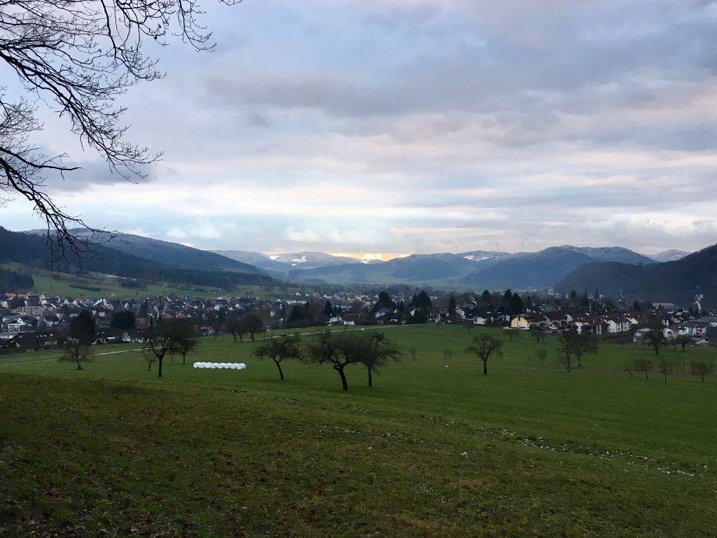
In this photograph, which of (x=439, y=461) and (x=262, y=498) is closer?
(x=262, y=498)

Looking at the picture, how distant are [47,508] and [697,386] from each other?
237 feet

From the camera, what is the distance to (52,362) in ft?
238

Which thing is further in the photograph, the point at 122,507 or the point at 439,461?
the point at 439,461

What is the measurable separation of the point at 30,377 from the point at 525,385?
48.9 m

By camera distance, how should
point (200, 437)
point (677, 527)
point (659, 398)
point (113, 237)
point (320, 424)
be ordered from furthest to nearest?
1. point (659, 398)
2. point (320, 424)
3. point (200, 437)
4. point (677, 527)
5. point (113, 237)

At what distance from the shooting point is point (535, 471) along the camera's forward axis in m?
18.7

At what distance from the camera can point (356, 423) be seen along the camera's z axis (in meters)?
23.8

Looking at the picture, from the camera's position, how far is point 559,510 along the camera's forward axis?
14859 millimetres

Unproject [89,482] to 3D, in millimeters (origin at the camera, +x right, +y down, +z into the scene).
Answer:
(-6416, 5081, 12352)

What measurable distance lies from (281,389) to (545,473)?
26640 mm

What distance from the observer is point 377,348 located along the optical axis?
51594 mm

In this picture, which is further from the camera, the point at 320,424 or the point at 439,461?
the point at 320,424

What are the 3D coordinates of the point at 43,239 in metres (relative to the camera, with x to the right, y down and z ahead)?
(-6.41, -0.61, 10.54)

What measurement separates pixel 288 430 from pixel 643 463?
16.6 m

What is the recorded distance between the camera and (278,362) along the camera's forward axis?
2148 inches

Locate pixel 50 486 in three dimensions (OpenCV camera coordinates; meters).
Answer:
(-6.89, 4.85, 11.57)

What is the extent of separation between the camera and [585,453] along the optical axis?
24719 millimetres

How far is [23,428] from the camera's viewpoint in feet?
49.1

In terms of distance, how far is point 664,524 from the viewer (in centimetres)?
1497

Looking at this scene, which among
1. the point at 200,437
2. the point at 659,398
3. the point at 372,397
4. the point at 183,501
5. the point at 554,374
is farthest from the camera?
the point at 554,374

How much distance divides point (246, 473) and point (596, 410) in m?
36.8

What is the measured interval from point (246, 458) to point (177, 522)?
5131mm
